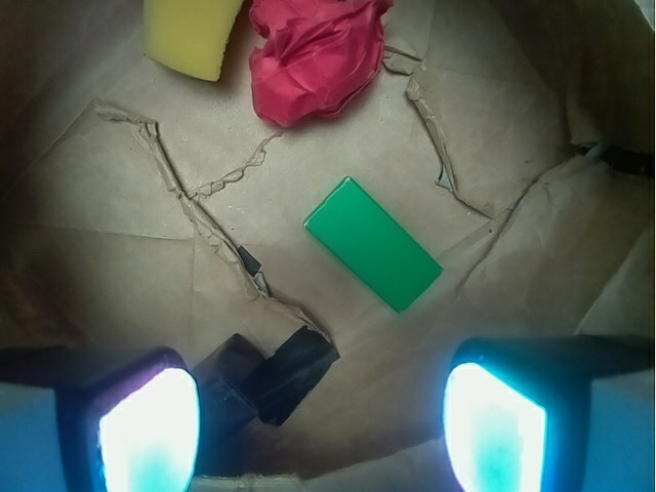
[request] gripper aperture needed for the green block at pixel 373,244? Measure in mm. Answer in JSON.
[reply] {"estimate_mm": 29}
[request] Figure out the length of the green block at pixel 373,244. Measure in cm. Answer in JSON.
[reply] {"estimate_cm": 6}
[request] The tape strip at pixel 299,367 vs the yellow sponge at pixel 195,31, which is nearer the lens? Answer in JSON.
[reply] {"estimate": "yellow sponge"}
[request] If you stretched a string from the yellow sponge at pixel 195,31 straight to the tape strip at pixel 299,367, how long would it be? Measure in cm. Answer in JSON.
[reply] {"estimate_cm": 15}
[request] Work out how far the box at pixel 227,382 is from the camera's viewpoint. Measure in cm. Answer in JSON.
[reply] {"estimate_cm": 13}
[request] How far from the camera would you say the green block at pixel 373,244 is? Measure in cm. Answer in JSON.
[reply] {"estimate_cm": 15}
